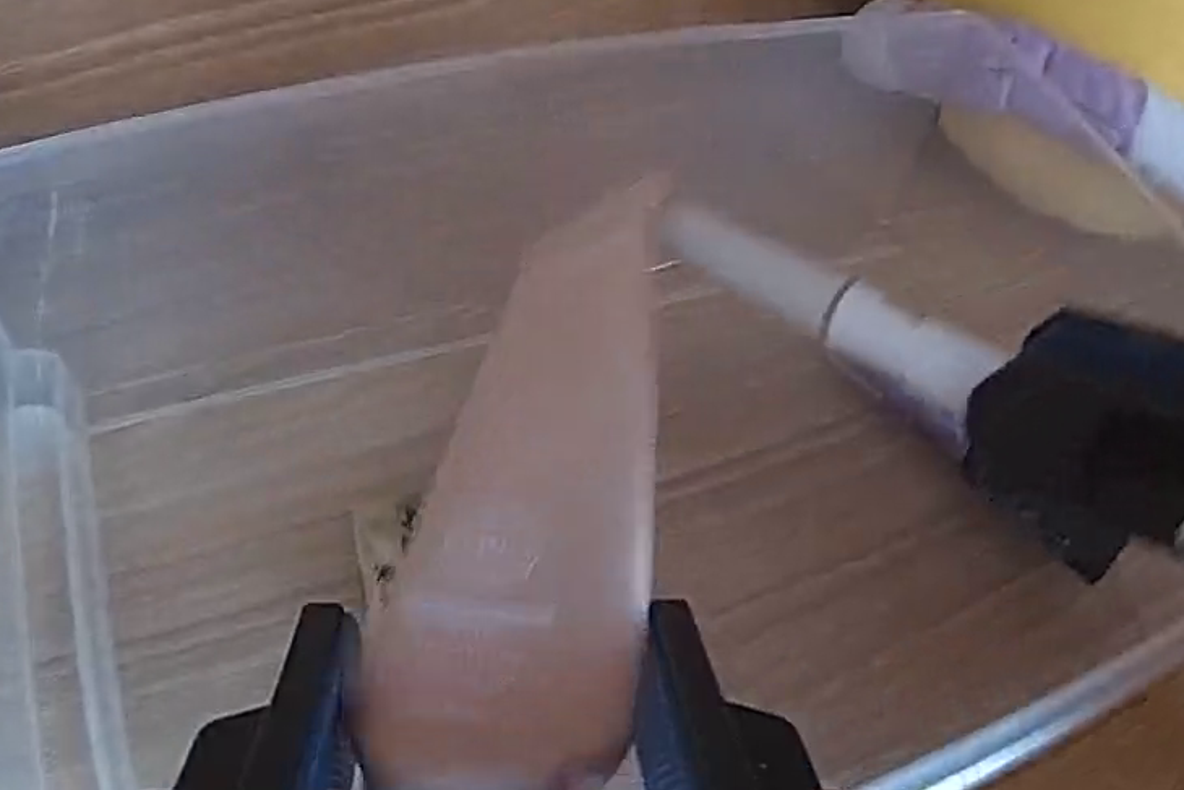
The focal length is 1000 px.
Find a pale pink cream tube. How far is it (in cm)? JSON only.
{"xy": [495, 683], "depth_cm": 9.8}
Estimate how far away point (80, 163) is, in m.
0.181
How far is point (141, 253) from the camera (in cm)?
20.5
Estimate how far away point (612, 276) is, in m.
0.151
